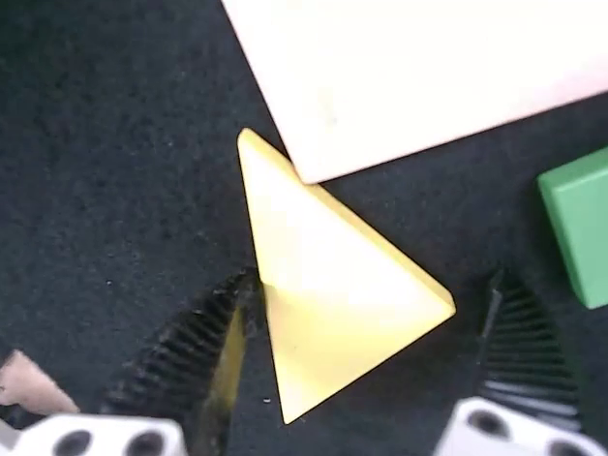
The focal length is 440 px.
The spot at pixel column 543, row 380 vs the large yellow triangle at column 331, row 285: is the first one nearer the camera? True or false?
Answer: True
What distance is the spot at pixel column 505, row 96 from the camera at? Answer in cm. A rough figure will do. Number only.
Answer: 9
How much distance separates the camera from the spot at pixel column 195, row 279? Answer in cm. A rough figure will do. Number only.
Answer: 12
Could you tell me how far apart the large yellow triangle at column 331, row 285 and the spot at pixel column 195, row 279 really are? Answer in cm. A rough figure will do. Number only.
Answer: 4
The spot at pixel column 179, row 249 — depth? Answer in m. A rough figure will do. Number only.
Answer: 0.12
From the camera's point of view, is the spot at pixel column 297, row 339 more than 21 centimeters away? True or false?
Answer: False
